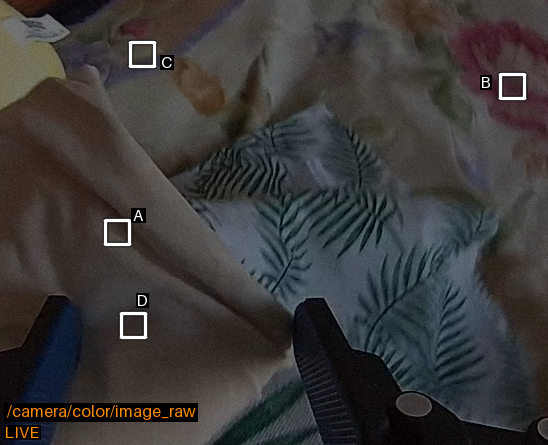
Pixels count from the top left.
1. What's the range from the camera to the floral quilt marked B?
62.2 cm
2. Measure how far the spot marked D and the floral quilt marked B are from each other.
65.8 cm
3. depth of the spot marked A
12.4 cm
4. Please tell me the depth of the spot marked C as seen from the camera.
53.9 cm
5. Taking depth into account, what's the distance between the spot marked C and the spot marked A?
47.1 cm
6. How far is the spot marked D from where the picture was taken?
11.6 cm
